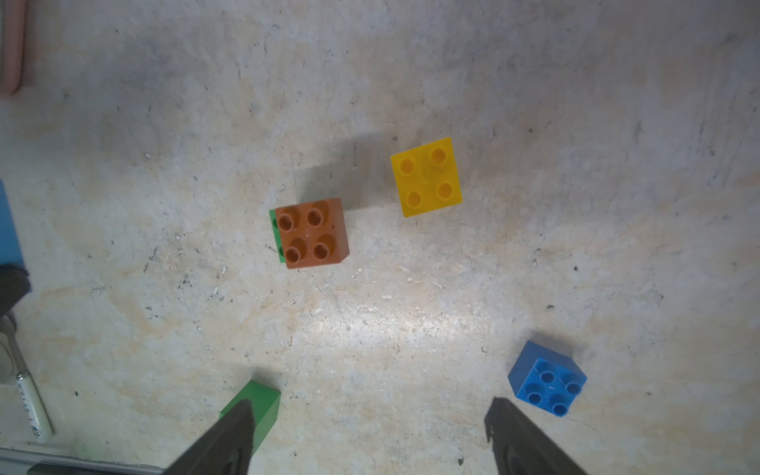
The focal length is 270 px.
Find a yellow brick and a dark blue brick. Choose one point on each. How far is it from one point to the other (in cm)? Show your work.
Yellow brick: pixel (426, 173), depth ≈ 14.0 cm
Dark blue brick: pixel (547, 380), depth ≈ 16.7 cm
Difference in the image plane ≈ 14.0 cm
Depth difference = 16.7 - 14.0 = 2.7 cm
Total distance = √(difference in the image plane² + depth difference²) = √(14.0² + 2.7²) = 14.3 cm
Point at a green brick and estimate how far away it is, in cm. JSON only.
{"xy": [262, 396], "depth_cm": 23.3}
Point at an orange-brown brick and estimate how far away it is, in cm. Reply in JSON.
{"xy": [310, 223], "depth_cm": 13.5}
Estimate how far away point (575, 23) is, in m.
0.14
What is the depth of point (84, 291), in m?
0.27
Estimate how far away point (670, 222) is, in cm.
15.4
